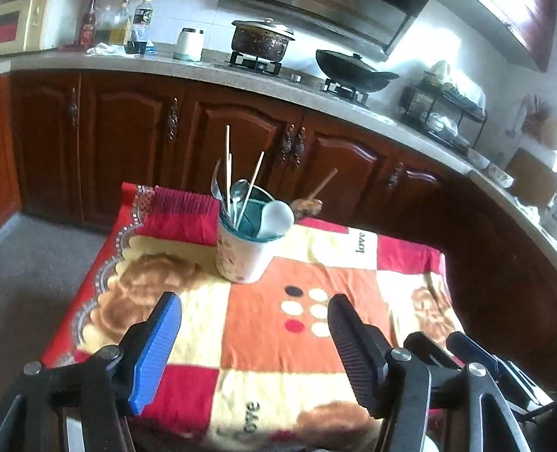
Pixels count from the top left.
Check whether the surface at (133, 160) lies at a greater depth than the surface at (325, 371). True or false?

true

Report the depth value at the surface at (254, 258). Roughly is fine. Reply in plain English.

The surface at (254, 258) appears at a camera distance of 46 cm.

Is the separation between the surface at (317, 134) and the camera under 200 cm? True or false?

true

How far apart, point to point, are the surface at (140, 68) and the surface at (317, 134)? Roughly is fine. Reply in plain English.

The straight-line distance between the surface at (140, 68) and the surface at (317, 134) is 63 cm.

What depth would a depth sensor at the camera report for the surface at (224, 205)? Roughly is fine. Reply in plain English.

The photo places the surface at (224, 205) at a depth of 46 cm.

